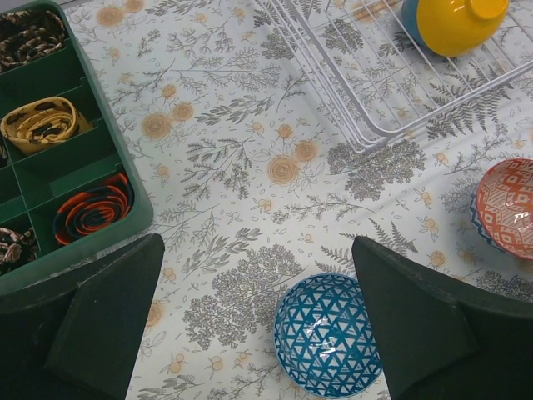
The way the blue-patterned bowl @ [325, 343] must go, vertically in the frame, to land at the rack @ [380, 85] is up.
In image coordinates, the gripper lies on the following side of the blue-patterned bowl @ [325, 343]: left.
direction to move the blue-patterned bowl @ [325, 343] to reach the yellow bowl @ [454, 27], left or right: right
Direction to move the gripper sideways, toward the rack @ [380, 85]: right.
